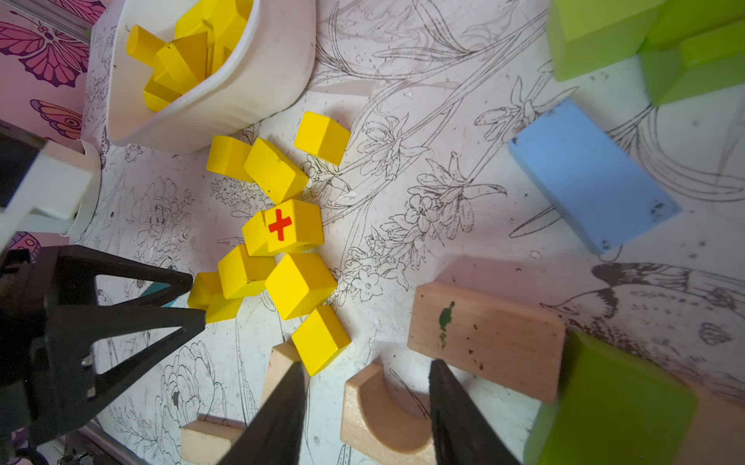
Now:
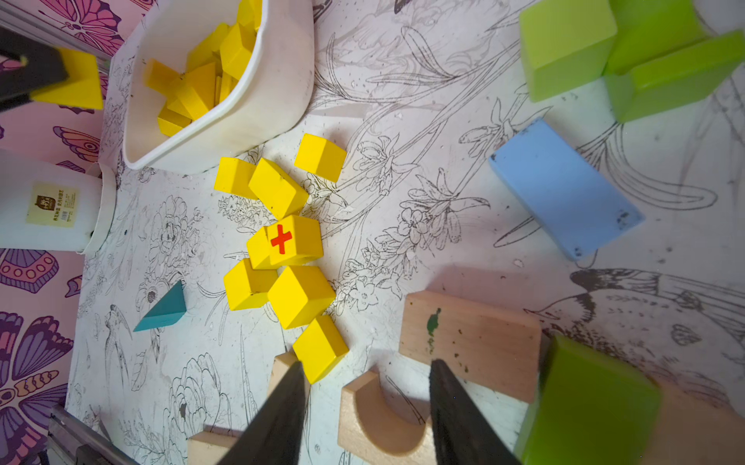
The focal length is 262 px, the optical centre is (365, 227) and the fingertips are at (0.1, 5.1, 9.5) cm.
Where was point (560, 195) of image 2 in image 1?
[588, 182]
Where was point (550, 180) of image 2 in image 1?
[577, 167]
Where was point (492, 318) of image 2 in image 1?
[511, 313]
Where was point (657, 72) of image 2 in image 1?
[709, 46]
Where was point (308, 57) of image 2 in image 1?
[309, 27]
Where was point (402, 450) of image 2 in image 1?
[409, 447]
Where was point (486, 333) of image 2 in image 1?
[504, 329]
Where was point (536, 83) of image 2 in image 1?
[566, 58]
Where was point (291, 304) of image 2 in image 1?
[291, 293]
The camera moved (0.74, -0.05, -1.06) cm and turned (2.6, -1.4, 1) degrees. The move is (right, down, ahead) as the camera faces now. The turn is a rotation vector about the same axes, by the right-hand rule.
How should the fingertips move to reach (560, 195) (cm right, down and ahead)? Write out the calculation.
In image 1: (588, 182)
Lens distortion: small
Corrected for the turn = (588, 182) rotated by (-2.6, 1.4, -1) degrees = (597, 189)
Shift in x = 597 - 560 = 37 px
Pixels from centre = 597 - 365 = 232 px
Depth = (focal length · move right - pixels from centre · move ahead) / shift = (262 · 0.74 - 232 · (-1.06)) / 37 = (193.88 - (-245.92)) / 37 = 439.8 / 37 = 11.9 cm
Right of the camera = (x - centre x) · depth / focal length = (560 - 365) · 11.9 / 262 = 8.9 cm
Down from the camera = (y - centre y) · depth / focal length = (195 - 227) · 11.9 / 262 = -1.5 cm
From the fingertips = (right, down, depth) - fingertips = (8.9, -1.5, 11.9) - (0.1, 5.1, 9.5) = (8.8, -6.6, 2.4) cm
Between the fingers? no
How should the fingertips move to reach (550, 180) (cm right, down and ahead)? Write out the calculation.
In image 1: (577, 167)
Lens distortion: small
Corrected for the turn = (577, 167) rotated by (-2.6, 1.4, -1) degrees = (585, 175)
Shift in x = 585 - 550 = 35 px
Pixels from centre = 585 - 365 = 220 px
Depth = (focal length · move right - pixels from centre · move ahead) / shift = (262 · 0.74 - 220 · (-1.06)) / 35 = (193.88 - (-233.2)) / 35 = 427.08 / 35 = 12.2 cm
Right of the camera ≈ 8.6 cm
Down from the camera ≈ -2.0 cm
From the fingertips = (right, down, depth) - fingertips = (8.6, -2.0, 12.2) - (0.1, 5.1, 9.5) = (8.5, -7.1, 2.7) cm
Between the fingers? no
